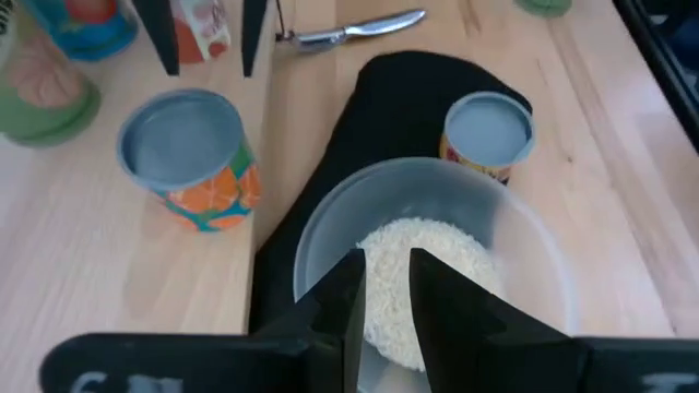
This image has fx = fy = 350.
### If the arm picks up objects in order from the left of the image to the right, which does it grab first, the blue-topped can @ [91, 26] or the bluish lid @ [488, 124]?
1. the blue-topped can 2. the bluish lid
1. the blue-topped can

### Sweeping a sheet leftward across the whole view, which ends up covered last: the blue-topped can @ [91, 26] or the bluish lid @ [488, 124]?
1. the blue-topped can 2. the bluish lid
1. the blue-topped can

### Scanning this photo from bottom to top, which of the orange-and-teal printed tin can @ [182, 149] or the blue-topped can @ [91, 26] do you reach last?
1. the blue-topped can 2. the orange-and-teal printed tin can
1. the blue-topped can

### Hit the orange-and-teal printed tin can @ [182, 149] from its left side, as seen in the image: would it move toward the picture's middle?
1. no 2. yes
2. yes

